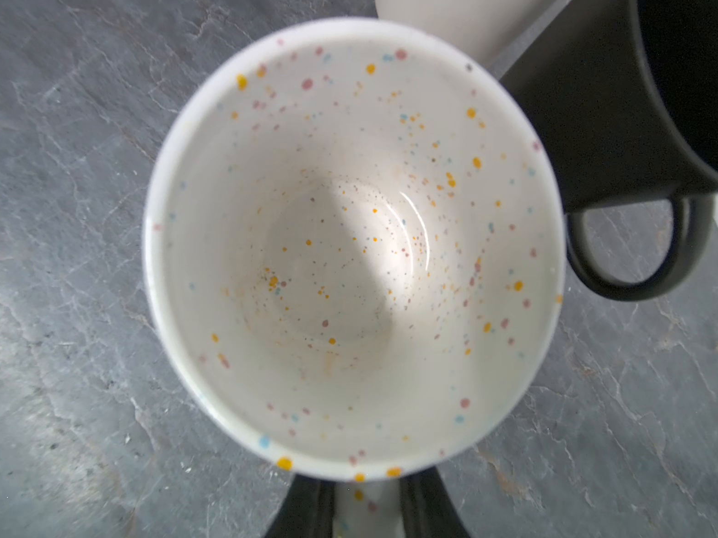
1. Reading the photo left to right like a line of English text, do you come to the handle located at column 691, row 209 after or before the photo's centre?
after
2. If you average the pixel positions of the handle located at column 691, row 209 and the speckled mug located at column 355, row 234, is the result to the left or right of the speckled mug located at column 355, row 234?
right
